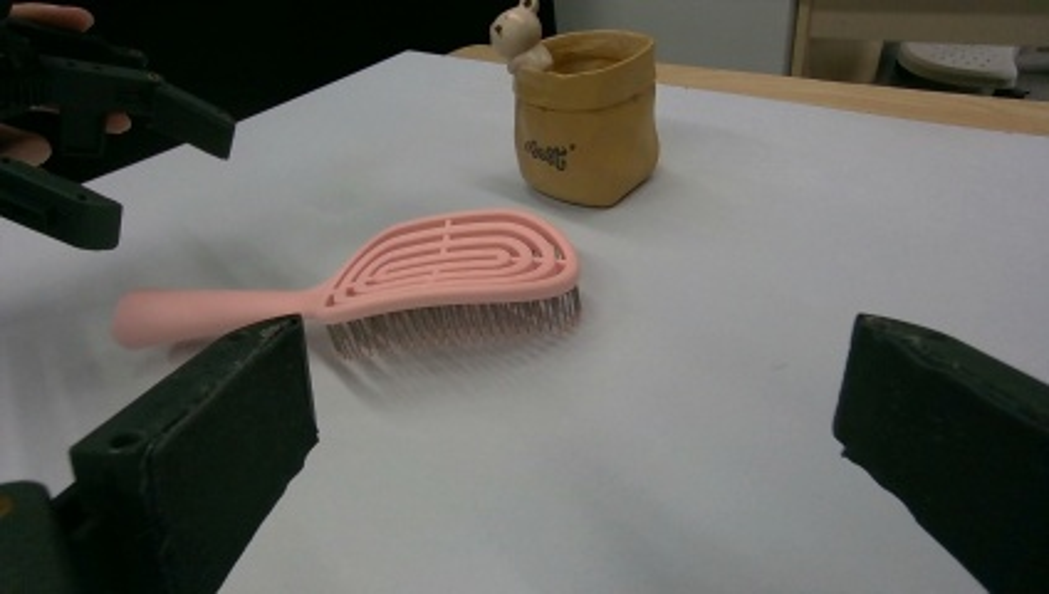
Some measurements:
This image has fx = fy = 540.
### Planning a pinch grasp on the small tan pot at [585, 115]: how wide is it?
0.076 m

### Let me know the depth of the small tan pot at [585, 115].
0.271 m

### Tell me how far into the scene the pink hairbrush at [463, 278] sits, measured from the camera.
0.221 m

